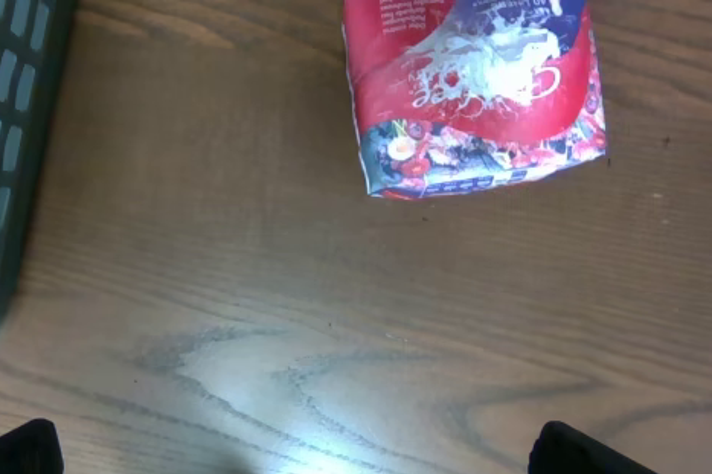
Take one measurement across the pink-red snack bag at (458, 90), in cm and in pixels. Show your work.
True size ≈ 13.4 cm
Edges: (354, 102), (598, 75)
Size in the image = √((598 - 354)² + (102 - 75)²) = 245 px
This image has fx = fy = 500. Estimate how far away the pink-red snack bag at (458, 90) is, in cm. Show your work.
Depth = focal length × true size / size in the image = 500 × 13.4 / 245 = 27.3 cm
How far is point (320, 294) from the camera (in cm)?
33.7
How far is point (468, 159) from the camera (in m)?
0.272
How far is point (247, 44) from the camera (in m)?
0.329
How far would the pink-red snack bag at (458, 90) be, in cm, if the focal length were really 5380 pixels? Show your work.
Depth = focal length × true size / size in the image = 5380 × 13.4 / 245 = 294.3 cm
